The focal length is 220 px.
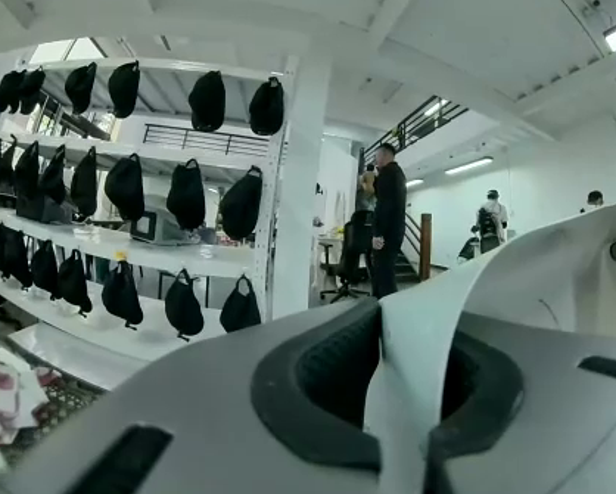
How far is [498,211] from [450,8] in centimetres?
275.4

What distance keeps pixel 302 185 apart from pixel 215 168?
1.971 ft

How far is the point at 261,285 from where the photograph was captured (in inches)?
36.47

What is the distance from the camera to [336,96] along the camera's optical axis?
18.264ft

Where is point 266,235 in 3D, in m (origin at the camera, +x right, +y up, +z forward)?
(-0.166, 0.044, 0.911)

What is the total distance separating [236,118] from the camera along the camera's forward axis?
1.323 meters

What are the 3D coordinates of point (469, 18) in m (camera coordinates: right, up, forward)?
(1.094, 1.670, 0.787)

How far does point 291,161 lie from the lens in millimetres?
1341

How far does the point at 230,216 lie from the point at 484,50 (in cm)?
233.8

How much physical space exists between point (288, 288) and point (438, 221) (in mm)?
4634

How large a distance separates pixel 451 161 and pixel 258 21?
4276 mm

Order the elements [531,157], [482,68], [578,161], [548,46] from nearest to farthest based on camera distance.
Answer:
[548,46] < [482,68] < [578,161] < [531,157]

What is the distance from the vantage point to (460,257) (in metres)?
3.773

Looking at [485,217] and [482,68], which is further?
[485,217]

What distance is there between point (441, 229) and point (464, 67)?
12.958ft

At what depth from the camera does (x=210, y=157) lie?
33.33 inches

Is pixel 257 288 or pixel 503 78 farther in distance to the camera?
pixel 503 78

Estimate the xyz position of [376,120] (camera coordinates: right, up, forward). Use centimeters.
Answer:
(197.5, 388.7, 586.8)

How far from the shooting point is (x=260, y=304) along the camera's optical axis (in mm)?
922

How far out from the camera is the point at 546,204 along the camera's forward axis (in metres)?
2.087

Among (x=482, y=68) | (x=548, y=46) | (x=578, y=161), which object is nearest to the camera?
(x=548, y=46)

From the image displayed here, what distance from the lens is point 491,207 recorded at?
247.7 centimetres
